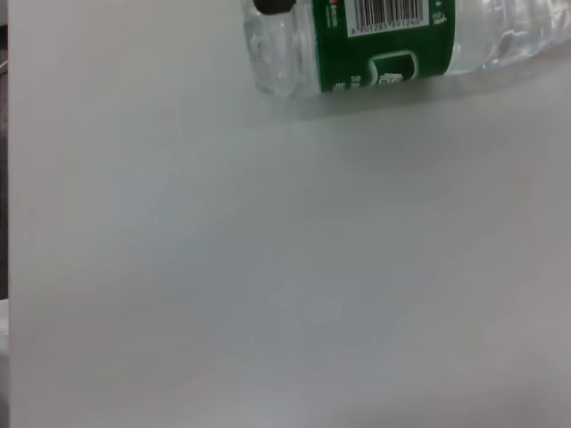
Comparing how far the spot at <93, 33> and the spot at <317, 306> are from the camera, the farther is the spot at <93, 33>.
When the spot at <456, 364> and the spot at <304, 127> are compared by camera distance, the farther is the spot at <304, 127>.
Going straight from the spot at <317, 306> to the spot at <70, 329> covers 4.1 inches.
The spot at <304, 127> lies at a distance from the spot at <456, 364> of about 4.9 inches.
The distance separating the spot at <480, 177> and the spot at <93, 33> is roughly 8.3 inches.
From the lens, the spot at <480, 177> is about 9.4 inches away.
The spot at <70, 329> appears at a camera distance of 9.1 inches.
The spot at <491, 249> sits 8.9 inches from the camera.
